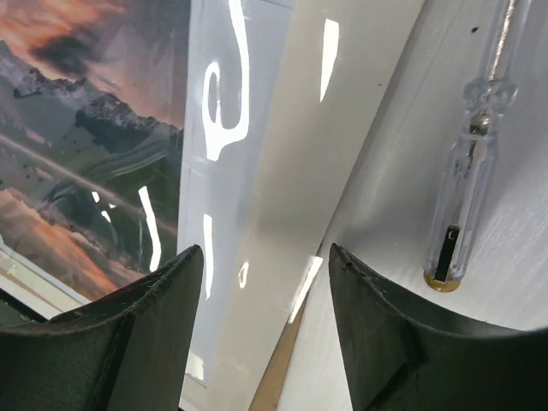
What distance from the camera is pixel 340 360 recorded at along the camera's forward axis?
0.18 metres

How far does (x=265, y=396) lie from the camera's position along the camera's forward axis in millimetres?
240

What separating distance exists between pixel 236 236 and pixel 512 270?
118 mm

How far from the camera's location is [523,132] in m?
0.10

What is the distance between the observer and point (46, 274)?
0.31 m

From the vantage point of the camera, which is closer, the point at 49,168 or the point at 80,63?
the point at 80,63

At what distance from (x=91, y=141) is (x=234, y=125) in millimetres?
100

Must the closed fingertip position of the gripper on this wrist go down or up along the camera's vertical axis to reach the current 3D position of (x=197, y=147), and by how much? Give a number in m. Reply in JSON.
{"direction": "up", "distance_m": 0.049}

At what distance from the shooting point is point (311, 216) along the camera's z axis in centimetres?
14.7

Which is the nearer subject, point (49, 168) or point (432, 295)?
point (432, 295)

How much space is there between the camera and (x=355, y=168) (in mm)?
128

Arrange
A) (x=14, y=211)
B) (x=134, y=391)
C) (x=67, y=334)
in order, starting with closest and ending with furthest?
1. (x=67, y=334)
2. (x=134, y=391)
3. (x=14, y=211)

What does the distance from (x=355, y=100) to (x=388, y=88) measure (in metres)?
0.01

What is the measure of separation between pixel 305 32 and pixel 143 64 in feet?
0.26

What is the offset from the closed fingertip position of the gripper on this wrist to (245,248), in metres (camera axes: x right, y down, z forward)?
(-0.011, 0.001, 0.026)

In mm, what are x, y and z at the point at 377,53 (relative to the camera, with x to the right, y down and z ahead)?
(33, -49, 106)

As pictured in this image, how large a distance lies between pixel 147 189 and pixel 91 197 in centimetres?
5.6

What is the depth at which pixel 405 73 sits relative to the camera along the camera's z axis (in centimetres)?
10.5

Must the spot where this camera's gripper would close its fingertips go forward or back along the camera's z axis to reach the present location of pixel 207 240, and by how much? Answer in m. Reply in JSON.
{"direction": "forward", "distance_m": 0.036}

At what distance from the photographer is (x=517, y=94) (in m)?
0.10

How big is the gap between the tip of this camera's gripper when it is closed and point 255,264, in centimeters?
3.0

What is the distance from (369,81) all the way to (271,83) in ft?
0.12

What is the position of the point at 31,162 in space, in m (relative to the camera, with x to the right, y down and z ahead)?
(-0.168, -0.032, 0.229)

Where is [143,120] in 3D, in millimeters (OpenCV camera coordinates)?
(-64, -43, 164)

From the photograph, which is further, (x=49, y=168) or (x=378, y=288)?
(x=49, y=168)

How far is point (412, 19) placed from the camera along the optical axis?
0.321ft

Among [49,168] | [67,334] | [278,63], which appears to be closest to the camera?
[67,334]
